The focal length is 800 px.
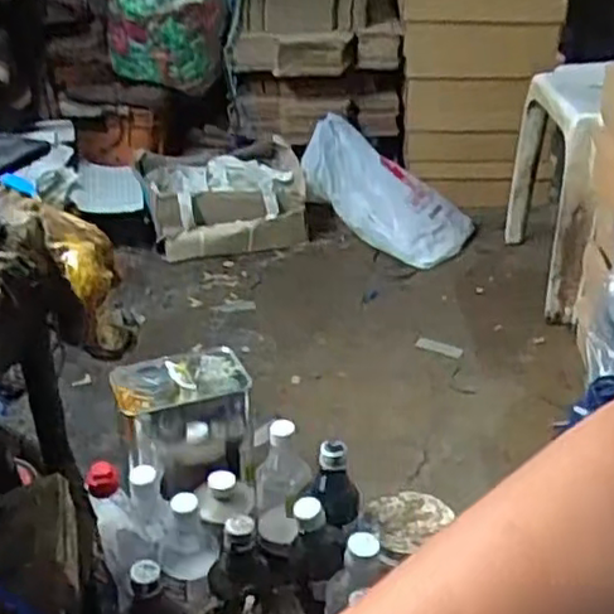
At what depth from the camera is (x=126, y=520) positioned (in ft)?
2.859

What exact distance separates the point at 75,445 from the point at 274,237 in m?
0.697

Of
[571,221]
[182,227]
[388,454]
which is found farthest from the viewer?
[182,227]

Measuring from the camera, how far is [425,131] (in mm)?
1861

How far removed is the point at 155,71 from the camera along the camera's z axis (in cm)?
176.3

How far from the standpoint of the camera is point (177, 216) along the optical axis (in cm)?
169.5

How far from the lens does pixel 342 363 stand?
4.488ft

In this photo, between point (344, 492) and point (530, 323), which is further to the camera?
point (530, 323)

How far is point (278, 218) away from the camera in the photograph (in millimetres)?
1711

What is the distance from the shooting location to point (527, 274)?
171.5 centimetres

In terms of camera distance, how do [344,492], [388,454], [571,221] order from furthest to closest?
[571,221] > [388,454] > [344,492]

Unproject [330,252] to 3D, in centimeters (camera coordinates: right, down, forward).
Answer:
(5.3, -12.0, 178.4)

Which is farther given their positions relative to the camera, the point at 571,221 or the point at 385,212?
the point at 385,212

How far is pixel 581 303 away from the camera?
56.32 inches

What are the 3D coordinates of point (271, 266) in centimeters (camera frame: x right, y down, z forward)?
(-7.5, -8.6, 170.9)

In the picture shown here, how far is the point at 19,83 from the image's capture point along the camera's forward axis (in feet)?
5.376

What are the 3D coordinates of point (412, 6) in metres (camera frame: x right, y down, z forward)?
(0.231, -0.655, 1.768)

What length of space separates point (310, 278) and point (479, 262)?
362 millimetres

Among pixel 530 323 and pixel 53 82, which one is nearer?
pixel 530 323

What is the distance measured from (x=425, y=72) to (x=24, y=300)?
4.813ft

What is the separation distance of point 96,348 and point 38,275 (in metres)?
0.072

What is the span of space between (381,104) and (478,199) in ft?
1.170

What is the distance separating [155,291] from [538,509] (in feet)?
4.575
